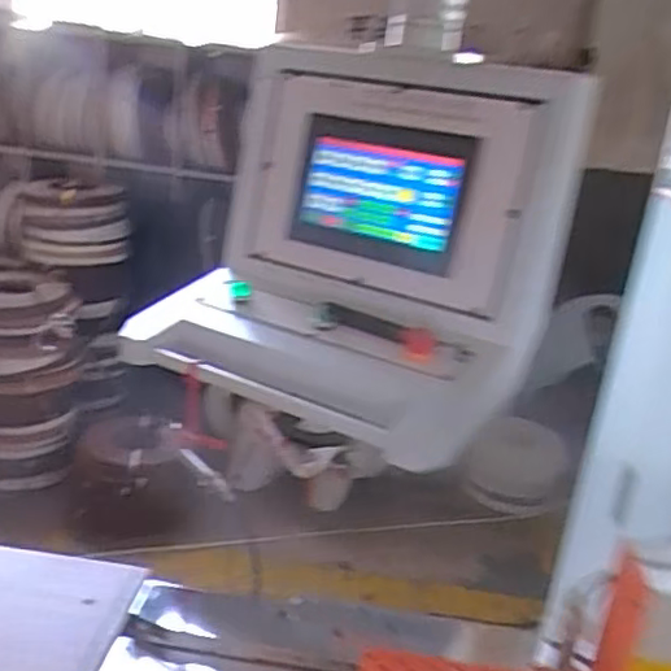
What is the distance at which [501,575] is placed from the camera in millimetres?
2515

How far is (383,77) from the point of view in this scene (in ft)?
3.532

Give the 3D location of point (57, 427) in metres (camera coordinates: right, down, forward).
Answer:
(-0.958, 0.318, 2.494)

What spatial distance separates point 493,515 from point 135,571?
78.08 inches

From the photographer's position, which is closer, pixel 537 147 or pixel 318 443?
pixel 537 147

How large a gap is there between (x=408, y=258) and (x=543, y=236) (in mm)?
193

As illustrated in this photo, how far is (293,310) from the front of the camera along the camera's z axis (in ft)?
3.400

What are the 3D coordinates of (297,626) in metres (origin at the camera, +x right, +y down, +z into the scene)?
(-0.044, 0.338, 0.842)

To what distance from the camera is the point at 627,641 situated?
0.637m

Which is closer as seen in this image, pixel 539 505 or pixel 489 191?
pixel 489 191

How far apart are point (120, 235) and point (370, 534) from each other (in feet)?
4.794

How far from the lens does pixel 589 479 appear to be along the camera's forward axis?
1279mm

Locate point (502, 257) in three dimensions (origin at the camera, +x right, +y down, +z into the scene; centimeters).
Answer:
(22.3, -10.4, 97.1)

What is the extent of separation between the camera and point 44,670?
0.768m

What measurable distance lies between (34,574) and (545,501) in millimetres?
2157

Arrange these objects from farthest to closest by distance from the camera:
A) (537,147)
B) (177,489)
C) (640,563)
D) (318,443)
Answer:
(318,443)
(177,489)
(537,147)
(640,563)

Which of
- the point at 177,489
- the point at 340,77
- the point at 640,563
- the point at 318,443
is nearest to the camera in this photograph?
the point at 640,563

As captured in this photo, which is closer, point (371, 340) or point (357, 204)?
point (371, 340)

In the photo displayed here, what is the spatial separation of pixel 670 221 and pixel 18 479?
2.192 meters

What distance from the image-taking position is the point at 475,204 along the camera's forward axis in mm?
994

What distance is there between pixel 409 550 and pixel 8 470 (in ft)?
4.626

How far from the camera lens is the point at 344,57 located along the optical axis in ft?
3.474

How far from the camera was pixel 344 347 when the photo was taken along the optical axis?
96.5 cm
